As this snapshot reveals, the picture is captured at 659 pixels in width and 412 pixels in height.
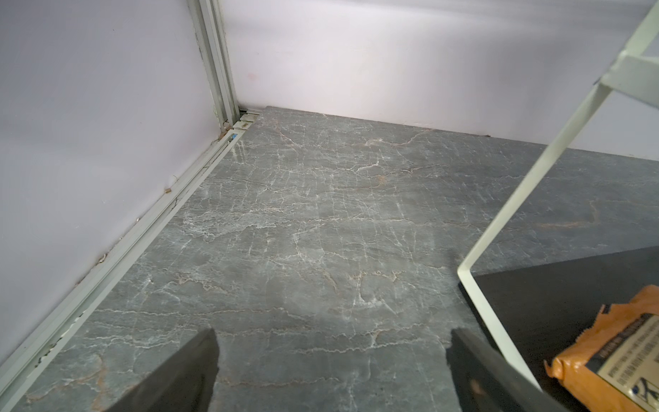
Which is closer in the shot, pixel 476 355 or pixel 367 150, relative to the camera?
pixel 476 355

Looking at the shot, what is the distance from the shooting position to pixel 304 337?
183 mm

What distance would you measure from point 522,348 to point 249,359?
0.655 feet

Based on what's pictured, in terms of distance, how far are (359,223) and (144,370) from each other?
0.21m

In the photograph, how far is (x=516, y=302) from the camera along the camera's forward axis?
199mm

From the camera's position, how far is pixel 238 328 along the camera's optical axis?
18.5 centimetres

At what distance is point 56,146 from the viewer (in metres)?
0.22

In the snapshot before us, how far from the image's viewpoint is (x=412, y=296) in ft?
0.69

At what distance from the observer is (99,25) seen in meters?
0.24

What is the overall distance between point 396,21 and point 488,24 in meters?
0.12

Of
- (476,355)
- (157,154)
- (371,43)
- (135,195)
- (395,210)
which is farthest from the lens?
(371,43)

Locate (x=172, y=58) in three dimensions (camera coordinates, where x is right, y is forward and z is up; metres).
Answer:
(-0.216, 0.331, 0.190)

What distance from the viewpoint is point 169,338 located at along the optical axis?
17.8cm

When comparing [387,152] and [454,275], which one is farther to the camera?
[387,152]

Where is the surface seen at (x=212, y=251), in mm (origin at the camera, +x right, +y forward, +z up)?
(-112, 231, -41)

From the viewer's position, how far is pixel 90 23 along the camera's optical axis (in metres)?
0.23

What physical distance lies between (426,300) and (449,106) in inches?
12.74

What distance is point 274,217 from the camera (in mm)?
264

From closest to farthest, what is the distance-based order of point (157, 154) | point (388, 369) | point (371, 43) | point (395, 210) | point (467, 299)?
point (388, 369) → point (467, 299) → point (395, 210) → point (157, 154) → point (371, 43)

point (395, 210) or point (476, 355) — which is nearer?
point (476, 355)

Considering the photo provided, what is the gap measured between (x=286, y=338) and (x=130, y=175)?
0.883 ft

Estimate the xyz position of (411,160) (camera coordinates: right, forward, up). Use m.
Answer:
(0.120, 0.351, 0.062)

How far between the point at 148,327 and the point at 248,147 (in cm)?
23.9
